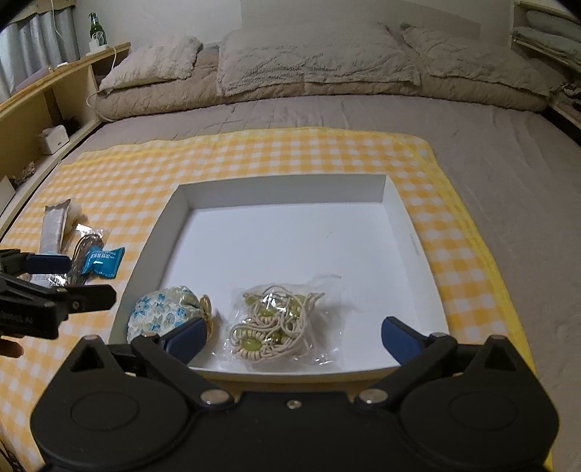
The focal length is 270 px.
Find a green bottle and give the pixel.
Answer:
(94, 25)

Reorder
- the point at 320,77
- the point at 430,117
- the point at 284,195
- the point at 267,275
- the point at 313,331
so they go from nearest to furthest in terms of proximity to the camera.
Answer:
1. the point at 313,331
2. the point at 267,275
3. the point at 284,195
4. the point at 430,117
5. the point at 320,77

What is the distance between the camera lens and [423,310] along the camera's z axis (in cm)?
25.1

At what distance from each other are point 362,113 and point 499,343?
0.722m

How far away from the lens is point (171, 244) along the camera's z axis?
347 mm

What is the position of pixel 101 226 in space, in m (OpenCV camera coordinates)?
(-0.361, -0.048, 0.404)

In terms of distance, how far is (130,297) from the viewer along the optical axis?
9.95 inches

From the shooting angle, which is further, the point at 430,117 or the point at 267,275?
the point at 430,117

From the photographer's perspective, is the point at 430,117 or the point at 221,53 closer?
the point at 430,117

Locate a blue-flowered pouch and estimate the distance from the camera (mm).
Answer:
(163, 312), 236 mm

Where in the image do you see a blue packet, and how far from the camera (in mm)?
(101, 261), 327 mm

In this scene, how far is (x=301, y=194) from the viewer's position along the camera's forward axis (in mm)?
389

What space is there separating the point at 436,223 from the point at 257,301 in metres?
0.283

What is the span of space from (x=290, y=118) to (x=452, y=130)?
17.32 inches

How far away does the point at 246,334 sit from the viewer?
233 millimetres

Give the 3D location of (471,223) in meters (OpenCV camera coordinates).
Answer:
(0.274, -0.045, 0.360)

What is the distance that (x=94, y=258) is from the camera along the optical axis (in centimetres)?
32.5

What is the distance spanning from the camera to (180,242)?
36.1 cm

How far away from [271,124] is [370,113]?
0.896 ft

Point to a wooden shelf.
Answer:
(47,90)

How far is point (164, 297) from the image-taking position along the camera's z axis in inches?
9.84

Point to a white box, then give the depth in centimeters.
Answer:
(283, 192), 38.8 centimeters
